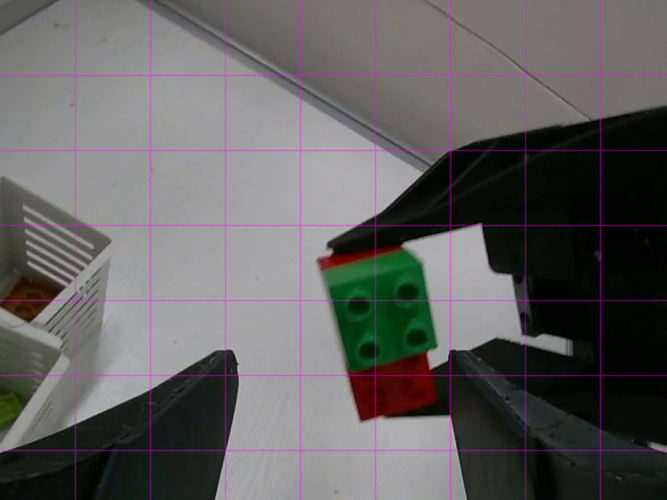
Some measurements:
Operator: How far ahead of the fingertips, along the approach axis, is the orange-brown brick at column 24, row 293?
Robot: Approximately 16.0 centimeters.
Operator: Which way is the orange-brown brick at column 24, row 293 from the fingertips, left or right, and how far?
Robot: Left 23.6 centimeters.
